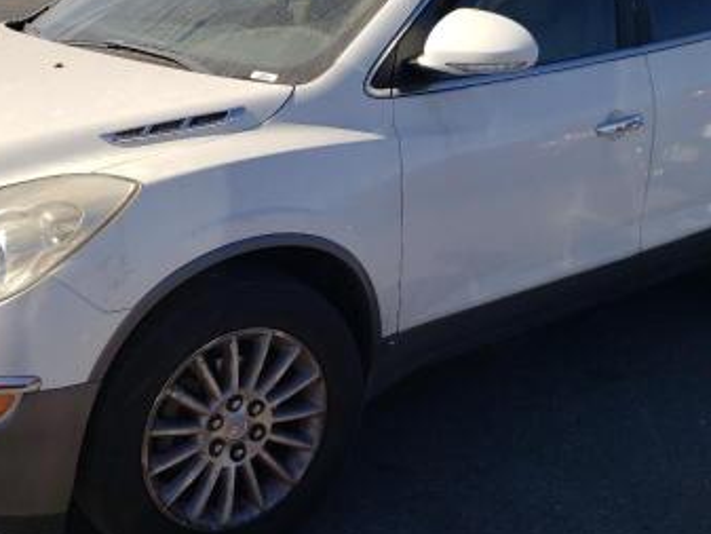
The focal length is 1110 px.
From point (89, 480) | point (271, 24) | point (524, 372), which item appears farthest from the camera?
point (524, 372)

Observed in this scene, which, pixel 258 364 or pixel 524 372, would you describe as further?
pixel 524 372

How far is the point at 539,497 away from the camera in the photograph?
11.7 feet

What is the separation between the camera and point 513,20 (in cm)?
359

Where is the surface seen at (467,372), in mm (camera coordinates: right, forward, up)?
(452, 4533, -427)

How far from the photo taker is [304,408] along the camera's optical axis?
3.13m

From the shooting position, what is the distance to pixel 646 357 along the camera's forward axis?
479 centimetres

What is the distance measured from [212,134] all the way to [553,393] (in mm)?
2048

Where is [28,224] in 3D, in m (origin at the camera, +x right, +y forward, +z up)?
(-0.77, 2.58, 0.10)

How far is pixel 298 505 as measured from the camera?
318cm

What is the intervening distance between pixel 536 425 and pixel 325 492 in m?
1.10

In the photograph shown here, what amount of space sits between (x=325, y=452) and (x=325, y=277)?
0.50 meters

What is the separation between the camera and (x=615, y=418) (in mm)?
4174

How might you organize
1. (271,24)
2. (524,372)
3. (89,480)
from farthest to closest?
(524,372) → (271,24) → (89,480)

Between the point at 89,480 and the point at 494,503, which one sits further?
the point at 494,503

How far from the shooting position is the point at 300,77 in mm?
3130

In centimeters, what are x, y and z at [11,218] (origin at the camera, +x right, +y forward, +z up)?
(-81, 258, 11)

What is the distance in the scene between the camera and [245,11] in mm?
3544

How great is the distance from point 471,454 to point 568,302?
0.63 meters

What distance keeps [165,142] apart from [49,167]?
310 millimetres

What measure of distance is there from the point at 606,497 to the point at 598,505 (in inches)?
2.8

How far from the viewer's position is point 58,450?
263cm

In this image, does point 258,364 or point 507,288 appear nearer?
point 258,364
